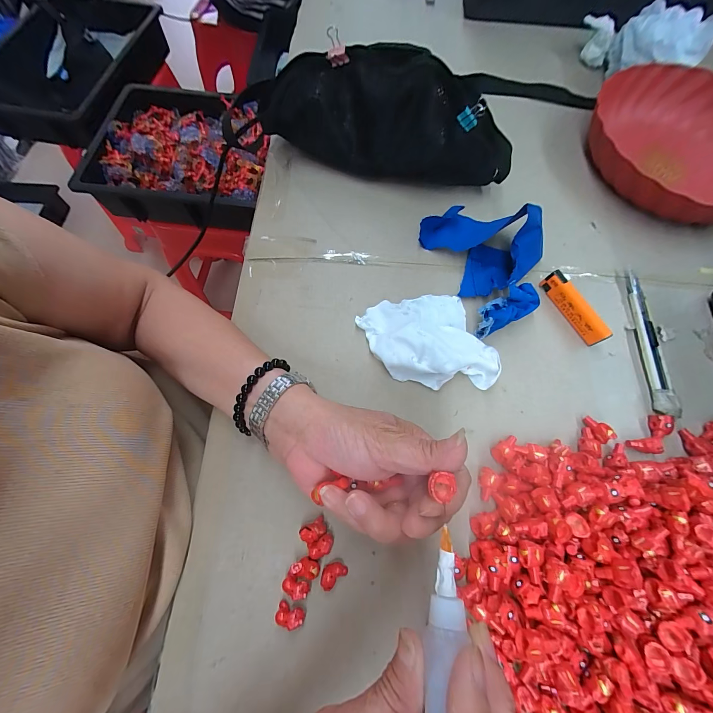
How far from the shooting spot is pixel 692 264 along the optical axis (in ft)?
1.18

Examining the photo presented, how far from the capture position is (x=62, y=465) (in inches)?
7.24

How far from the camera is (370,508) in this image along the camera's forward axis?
18.8 centimetres

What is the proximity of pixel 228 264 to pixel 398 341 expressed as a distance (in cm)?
109.6

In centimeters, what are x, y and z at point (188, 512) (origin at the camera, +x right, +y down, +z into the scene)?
(-14.1, 13.1, 26.2)

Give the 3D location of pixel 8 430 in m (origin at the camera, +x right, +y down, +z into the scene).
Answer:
(-0.185, 0.039, 0.166)

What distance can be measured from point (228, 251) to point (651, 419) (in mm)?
773

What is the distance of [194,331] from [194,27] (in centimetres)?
115.8

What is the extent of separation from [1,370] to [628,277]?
517 mm

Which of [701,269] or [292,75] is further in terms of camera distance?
[701,269]

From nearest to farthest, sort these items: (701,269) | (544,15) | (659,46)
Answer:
1. (701,269)
2. (659,46)
3. (544,15)

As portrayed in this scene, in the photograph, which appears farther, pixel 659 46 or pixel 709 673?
pixel 659 46

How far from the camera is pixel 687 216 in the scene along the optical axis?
352mm

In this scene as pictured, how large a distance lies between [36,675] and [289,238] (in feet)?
1.20

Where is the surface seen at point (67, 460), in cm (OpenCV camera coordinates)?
(-17.2, 6.2, 18.6)

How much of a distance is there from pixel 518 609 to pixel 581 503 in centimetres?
9.2

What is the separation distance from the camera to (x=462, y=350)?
11.11 inches

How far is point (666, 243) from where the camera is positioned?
370 millimetres

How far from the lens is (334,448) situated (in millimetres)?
197

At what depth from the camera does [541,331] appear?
12.50 inches

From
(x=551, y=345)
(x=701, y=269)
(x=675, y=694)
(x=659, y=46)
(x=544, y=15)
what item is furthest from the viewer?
(x=544, y=15)

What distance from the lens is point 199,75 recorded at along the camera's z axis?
3.291ft
